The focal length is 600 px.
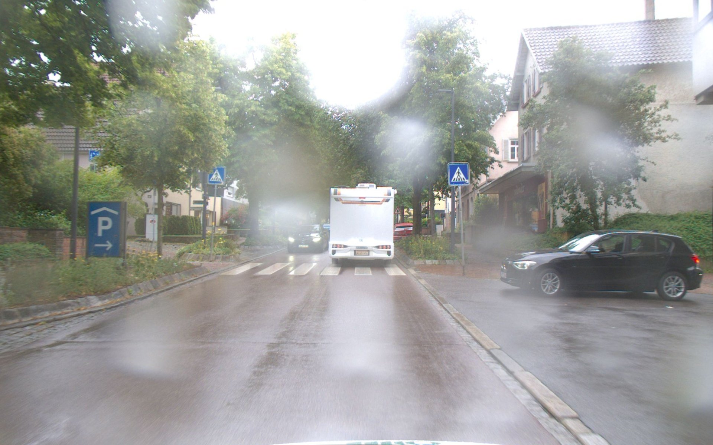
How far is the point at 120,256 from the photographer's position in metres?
13.1

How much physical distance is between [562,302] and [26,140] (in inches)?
607

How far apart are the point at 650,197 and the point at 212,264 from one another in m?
18.6

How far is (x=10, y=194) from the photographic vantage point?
719 inches

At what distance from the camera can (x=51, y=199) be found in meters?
21.5

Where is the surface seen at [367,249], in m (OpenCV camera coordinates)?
(0.17, 0.99, 20.23)

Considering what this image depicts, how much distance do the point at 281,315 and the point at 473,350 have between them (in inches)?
151

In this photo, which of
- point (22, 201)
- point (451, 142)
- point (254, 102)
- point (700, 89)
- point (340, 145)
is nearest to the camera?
point (700, 89)

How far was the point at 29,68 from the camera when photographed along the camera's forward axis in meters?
9.65

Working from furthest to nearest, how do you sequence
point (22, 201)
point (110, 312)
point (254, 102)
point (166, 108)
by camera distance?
point (254, 102) > point (22, 201) > point (166, 108) > point (110, 312)

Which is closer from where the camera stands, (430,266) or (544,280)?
(544,280)

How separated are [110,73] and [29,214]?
11804 mm

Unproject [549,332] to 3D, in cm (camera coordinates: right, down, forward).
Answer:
(256, 148, 819)

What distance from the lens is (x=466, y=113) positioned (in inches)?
959

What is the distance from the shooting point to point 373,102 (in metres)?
29.3

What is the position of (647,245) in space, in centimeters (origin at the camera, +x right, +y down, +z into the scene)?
(671, 60, 1412)

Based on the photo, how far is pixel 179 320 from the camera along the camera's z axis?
30.6 ft

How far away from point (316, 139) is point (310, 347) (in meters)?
29.9

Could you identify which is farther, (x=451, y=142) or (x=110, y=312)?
(x=451, y=142)

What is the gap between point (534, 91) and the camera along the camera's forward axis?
2947 cm

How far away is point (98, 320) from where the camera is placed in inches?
373

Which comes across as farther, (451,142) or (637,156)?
(451,142)

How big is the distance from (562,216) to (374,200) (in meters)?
10.5
